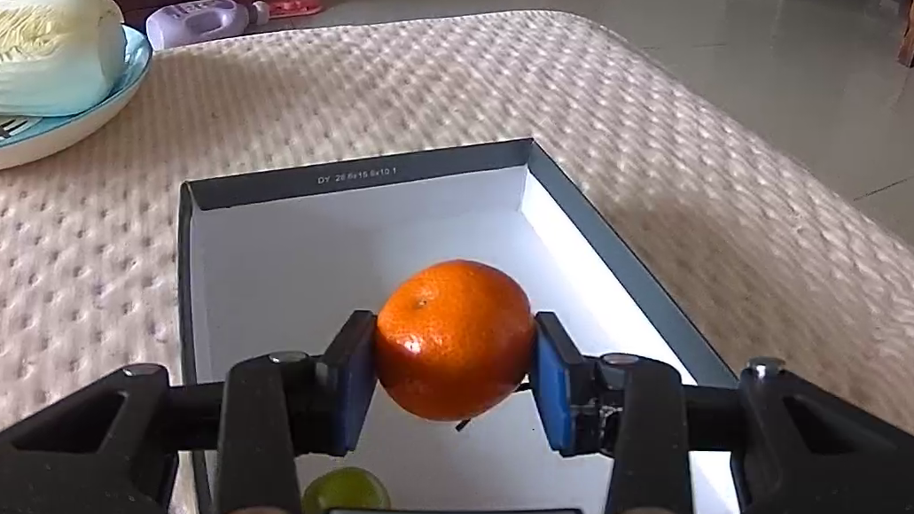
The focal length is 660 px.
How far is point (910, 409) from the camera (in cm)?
23.1
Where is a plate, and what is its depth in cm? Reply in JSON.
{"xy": [14, 141], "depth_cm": 31.1}
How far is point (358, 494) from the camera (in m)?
0.177
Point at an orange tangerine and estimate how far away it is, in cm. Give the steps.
Pixel: (455, 340)
Opposite edges: (382, 386), (525, 295)
Size in the image = √((525 − 382)² + (386 − 295)²) = 169 px
Real size ≈ 3.6 cm
Distance = focal length × real size ÷ size in the image = 660 × 3.6 ÷ 169 = 14.1 cm
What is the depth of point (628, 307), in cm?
25.9
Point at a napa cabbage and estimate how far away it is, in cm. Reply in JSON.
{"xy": [5, 48], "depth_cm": 33.5}
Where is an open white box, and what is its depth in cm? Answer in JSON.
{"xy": [351, 229], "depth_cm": 30.9}
